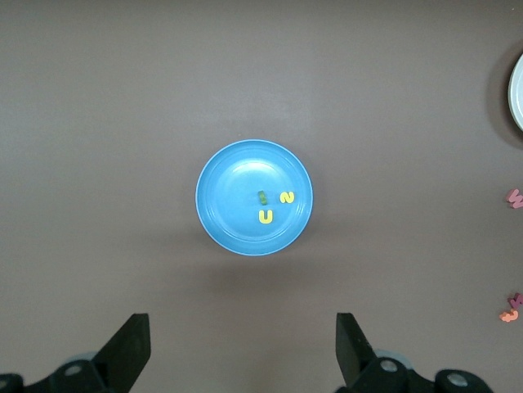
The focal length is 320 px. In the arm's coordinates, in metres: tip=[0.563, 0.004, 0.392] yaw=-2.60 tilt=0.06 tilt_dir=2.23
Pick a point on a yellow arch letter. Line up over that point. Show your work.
Yellow arch letter: at (264, 220)
Spot straight below the gripper: (256, 203)
Gap right in the image ~ 0.012 m
Gap up in the image ~ -0.030 m
Image right, in the arm's axes = (cos(yaw), sin(yaw)) = (cos(-2.60), sin(-2.60)) = (-0.857, -0.516)
Image up, in the arm's axes = (-sin(yaw), cos(yaw)) = (0.516, -0.857)
Move = gap right * image right + gap up * image up = 0.012 * (-0.857, -0.516) + (-0.030) * (0.516, -0.857) = (-0.026, 0.020) m
Goal = tip + move = (0.563, 0.004) + (-0.026, 0.020) = (0.537, 0.024) m
Distance to move = sqrt((-0.026)**2 + 0.020**2) = 0.033 m
Lined up already (within 0.02 m)? 0.033 >= 0.02, so no
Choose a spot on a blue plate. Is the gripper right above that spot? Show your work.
Blue plate: at (255, 187)
Spot straight below the gripper: (256, 203)
Gap right in the image ~ -0.002 m
Gap up in the image ~ 0.027 m
Image right, in the arm's axes = (cos(yaw), sin(yaw)) = (cos(-2.60), sin(-2.60)) = (-0.857, -0.516)
Image up, in the arm's axes = (-sin(yaw), cos(yaw)) = (0.516, -0.857)
Move = gap right * image right + gap up * image up = -0.002 * (-0.857, -0.516) + 0.027 * (0.516, -0.857) = (0.016, -0.022) m
Goal = tip + move = (0.563, 0.004) + (0.016, -0.022) = (0.579, -0.018) m
Distance to move = sqrt(0.016**2 + (-0.022)**2) = 0.027 m
Lined up (within 0.02 m)? 0.027 >= 0.02, so no
